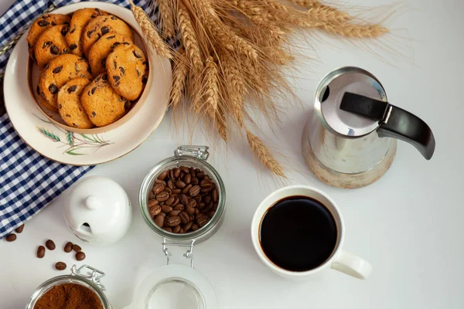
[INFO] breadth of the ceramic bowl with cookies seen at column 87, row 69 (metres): 0.151
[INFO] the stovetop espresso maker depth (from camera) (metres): 0.910
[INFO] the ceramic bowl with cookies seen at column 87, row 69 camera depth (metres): 1.026
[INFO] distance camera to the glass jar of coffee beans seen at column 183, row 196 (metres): 1.024
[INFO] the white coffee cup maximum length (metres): 0.135
